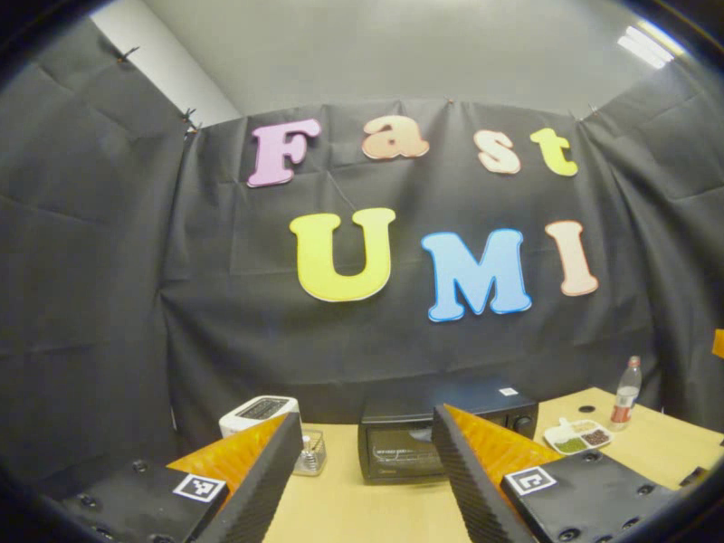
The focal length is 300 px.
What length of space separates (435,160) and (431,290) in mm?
587

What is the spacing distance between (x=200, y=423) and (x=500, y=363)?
3.649 feet

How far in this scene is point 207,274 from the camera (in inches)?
37.02

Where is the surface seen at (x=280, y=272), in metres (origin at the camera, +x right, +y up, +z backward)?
(-0.278, -0.004, -0.953)

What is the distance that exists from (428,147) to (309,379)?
1.09 meters

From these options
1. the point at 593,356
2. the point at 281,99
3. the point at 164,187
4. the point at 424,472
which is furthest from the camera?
the point at 281,99

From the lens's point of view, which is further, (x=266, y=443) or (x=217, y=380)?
(x=217, y=380)

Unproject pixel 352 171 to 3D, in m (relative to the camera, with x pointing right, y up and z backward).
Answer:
(-0.035, 0.437, -1.052)

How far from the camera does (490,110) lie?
3.636 ft

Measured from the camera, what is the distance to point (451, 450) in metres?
0.10

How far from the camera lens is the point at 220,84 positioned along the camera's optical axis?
2076 millimetres

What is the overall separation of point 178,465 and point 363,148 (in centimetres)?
120.2

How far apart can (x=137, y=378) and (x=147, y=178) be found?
2.663 ft

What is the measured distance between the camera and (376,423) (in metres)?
0.48

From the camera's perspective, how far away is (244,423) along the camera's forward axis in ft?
1.69

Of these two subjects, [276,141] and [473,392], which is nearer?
[473,392]

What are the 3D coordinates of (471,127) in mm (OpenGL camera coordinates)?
(494, 739, -1084)

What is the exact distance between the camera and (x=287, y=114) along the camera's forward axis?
3.878ft

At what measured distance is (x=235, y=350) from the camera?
89.3 cm

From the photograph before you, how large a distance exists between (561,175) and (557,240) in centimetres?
38.7

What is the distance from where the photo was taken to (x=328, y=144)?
1103 millimetres

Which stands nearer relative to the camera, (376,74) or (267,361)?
(267,361)

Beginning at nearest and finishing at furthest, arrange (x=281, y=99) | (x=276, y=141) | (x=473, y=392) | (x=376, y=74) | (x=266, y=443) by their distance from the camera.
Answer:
(x=266, y=443) → (x=473, y=392) → (x=276, y=141) → (x=376, y=74) → (x=281, y=99)
